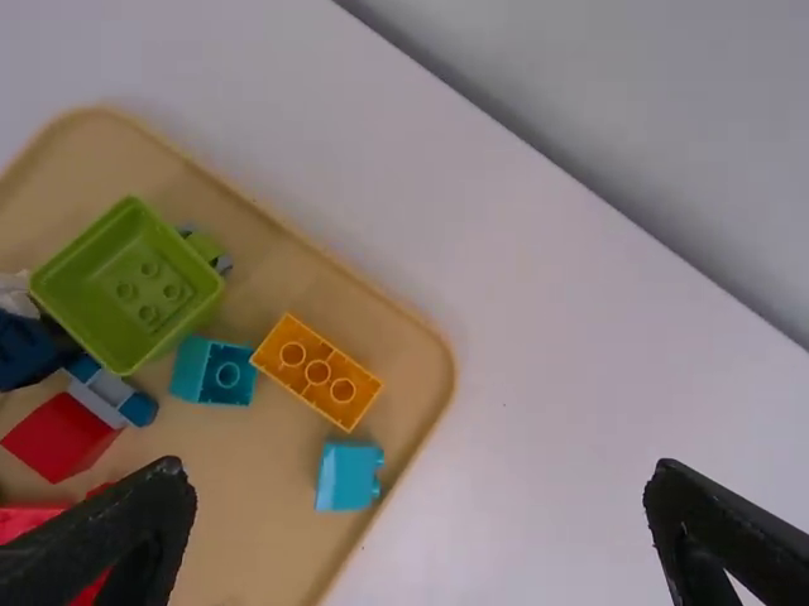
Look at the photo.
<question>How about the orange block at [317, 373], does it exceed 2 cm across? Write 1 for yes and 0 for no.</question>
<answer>1</answer>
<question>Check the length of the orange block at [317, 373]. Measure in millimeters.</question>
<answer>65 mm</answer>
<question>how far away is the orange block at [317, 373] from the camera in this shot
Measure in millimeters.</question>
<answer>262 mm</answer>
